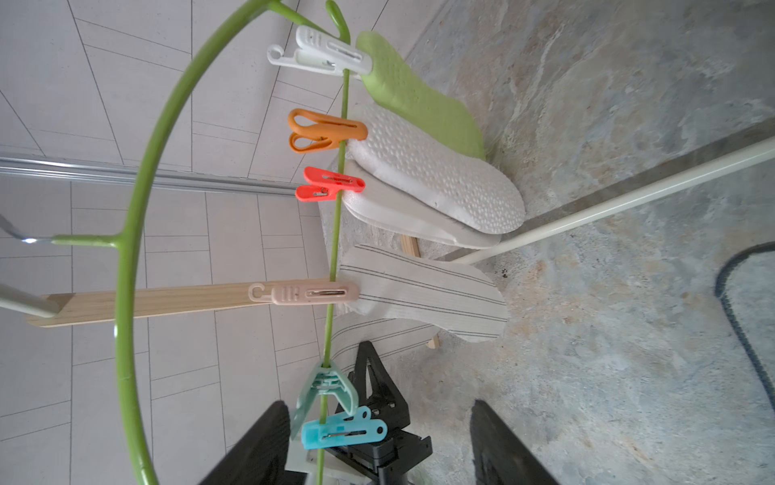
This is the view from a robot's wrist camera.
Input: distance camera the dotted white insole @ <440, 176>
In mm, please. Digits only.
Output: 239
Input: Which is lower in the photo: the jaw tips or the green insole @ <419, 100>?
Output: the jaw tips
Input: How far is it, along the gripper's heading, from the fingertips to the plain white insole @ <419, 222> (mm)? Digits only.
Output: 167
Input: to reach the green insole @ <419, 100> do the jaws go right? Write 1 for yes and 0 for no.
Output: 1
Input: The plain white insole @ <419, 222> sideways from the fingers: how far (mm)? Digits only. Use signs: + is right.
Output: +38
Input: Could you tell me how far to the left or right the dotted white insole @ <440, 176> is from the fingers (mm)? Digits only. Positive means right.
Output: +56
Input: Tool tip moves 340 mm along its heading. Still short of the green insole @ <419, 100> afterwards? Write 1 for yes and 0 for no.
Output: 0
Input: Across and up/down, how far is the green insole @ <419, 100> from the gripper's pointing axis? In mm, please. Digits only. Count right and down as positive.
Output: +40, -97
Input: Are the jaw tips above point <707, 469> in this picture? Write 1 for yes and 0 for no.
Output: 1
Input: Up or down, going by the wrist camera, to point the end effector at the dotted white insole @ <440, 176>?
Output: up
